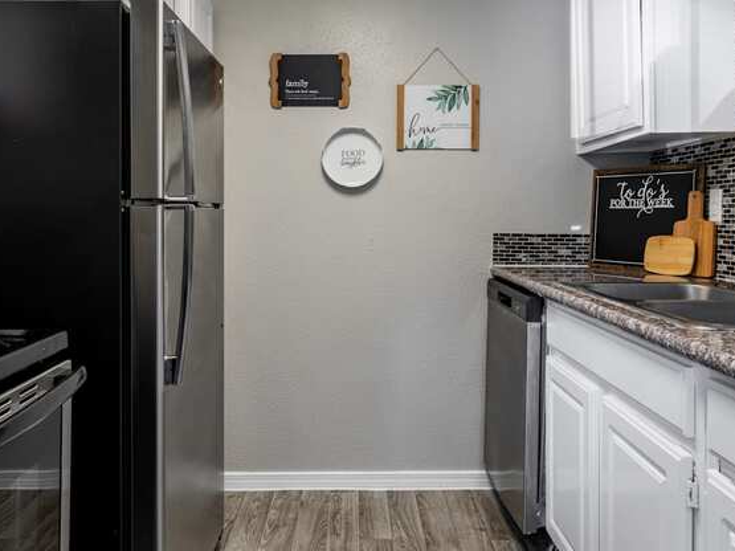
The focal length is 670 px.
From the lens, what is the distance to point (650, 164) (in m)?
2.72

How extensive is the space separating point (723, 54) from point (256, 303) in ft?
6.45

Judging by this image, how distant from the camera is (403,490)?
288cm

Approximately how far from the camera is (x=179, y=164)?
6.13ft

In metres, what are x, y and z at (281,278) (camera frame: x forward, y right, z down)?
(2.87, -0.37, 0.01)

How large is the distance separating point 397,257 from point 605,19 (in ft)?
3.99

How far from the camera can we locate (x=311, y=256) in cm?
287

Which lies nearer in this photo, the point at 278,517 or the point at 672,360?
the point at 672,360

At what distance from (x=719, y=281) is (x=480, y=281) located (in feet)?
3.16

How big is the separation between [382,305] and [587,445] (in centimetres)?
127

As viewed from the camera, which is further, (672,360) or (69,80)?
(69,80)

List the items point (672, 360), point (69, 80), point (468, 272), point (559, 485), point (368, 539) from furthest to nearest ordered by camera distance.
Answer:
point (468, 272) → point (368, 539) → point (559, 485) → point (69, 80) → point (672, 360)

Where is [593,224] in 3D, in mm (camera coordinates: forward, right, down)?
(2851, 974, -219)

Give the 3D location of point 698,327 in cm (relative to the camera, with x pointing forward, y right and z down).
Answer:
(129, 64, 10)

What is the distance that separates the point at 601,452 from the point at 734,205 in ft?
3.49

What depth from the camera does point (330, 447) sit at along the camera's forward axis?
9.54 feet

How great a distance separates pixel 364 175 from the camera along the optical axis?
283 centimetres

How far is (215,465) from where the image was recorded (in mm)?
2328

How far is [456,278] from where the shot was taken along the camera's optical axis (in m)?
2.88

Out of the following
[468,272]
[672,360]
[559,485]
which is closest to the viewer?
[672,360]

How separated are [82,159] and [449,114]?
64.5 inches

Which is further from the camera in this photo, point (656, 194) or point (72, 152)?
point (656, 194)

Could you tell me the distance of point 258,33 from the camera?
282cm
